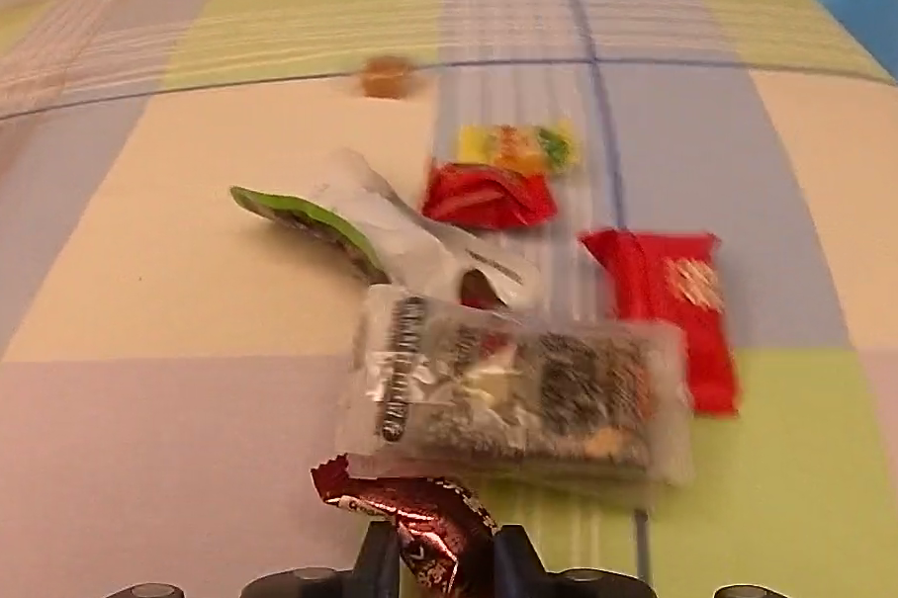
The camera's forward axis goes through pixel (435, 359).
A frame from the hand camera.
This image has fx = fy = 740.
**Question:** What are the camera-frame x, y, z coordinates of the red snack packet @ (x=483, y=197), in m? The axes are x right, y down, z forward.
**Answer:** (0.013, -0.058, 0.250)

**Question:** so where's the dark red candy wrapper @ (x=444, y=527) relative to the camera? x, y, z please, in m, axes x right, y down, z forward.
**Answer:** (0.000, 0.031, 0.143)

